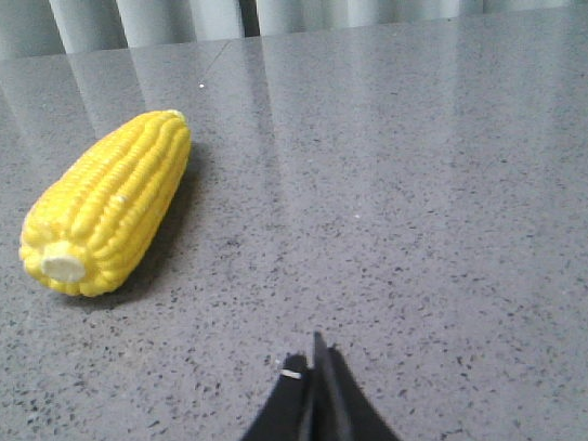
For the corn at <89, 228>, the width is 4.9 centimeters.
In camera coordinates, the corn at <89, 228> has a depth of 22.1 centimeters.
